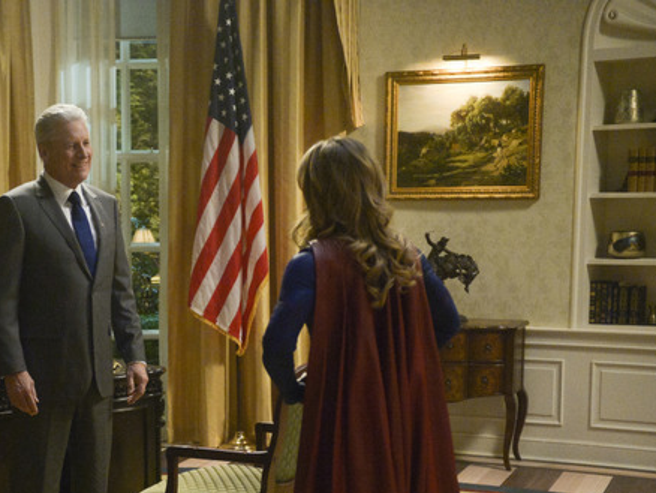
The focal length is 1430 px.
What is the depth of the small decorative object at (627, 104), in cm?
829.3
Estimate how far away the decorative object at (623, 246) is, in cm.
838.3
